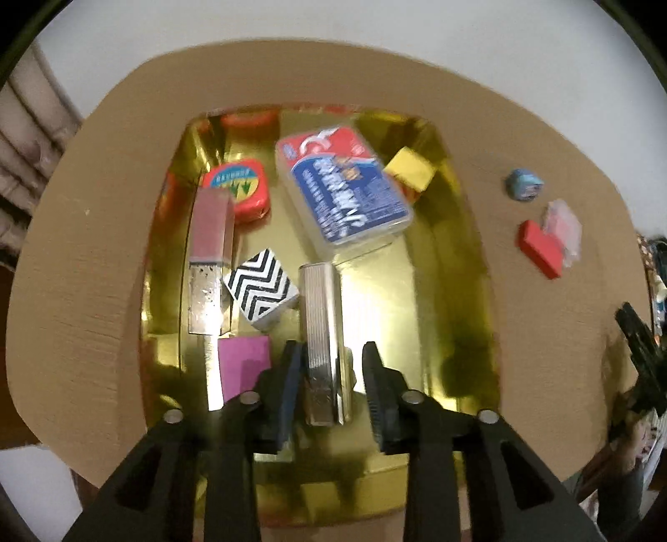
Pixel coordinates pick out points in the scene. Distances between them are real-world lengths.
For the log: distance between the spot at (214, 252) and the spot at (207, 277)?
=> It's about 1.5 centimeters.
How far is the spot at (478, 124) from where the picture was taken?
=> The depth is 24.3 centimeters.
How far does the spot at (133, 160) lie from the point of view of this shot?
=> The depth is 18.0 centimeters.
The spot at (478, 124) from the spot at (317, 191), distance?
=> Looks like 26.5 centimeters.
